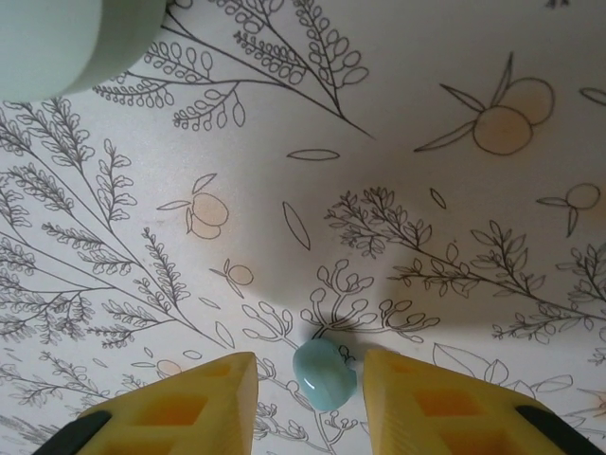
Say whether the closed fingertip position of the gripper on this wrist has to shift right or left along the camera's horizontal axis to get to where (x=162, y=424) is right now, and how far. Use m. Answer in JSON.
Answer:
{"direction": "left", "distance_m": 0.028}

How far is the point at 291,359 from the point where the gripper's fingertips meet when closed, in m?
0.023

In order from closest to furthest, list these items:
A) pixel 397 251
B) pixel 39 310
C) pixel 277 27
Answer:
pixel 277 27
pixel 397 251
pixel 39 310

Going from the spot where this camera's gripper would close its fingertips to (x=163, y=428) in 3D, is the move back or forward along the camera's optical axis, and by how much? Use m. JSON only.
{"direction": "back", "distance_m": 0.035}

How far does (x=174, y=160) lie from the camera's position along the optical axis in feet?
0.278

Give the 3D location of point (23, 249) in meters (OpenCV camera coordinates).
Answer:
(-0.084, 0.007, 0.108)

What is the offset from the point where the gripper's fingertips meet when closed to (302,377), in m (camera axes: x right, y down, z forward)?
(-0.002, 0.007, 0.011)

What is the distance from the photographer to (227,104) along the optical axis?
0.076 meters

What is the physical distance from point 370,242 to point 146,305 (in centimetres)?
7.2

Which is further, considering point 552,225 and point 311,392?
point 311,392

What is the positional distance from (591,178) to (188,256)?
0.307ft

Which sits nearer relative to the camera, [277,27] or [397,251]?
[277,27]

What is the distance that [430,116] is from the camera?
7.1 cm

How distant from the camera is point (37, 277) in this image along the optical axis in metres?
0.114

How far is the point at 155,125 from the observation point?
8.1 centimetres

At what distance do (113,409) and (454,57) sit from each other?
0.283 ft

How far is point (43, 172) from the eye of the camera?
93 millimetres

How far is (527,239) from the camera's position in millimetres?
81

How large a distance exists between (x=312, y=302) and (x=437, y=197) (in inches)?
1.71

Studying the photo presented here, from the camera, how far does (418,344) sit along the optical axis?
10.3 centimetres

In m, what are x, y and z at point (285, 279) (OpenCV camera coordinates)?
(-0.005, 0.014, 0.098)

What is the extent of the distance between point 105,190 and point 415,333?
90 mm

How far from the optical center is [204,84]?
75mm

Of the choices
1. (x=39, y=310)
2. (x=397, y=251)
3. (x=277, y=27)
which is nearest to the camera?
(x=277, y=27)

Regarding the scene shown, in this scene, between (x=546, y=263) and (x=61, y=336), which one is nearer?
(x=546, y=263)

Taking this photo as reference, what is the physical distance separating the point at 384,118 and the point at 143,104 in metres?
0.051

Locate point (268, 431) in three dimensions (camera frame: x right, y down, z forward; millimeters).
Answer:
(-14, 78, 139)
